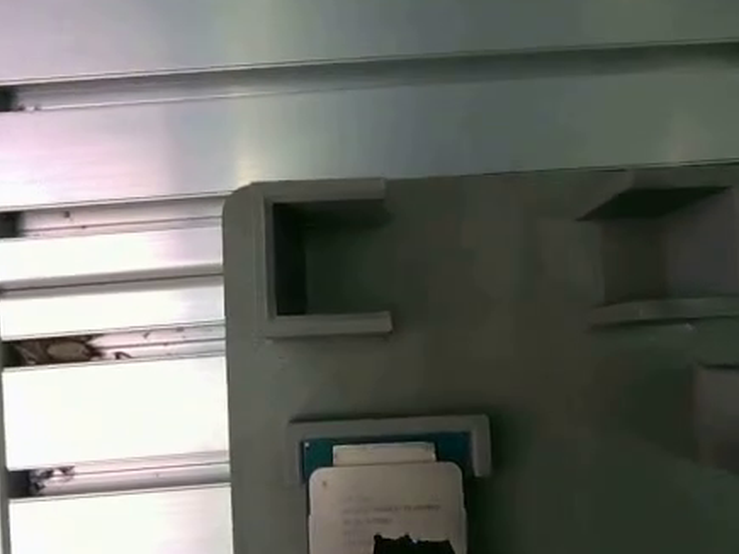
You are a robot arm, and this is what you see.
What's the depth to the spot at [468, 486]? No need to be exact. 20 cm
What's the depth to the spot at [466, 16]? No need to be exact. 22 cm
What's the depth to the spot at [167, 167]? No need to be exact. 21 cm
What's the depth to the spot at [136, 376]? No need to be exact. 20 cm
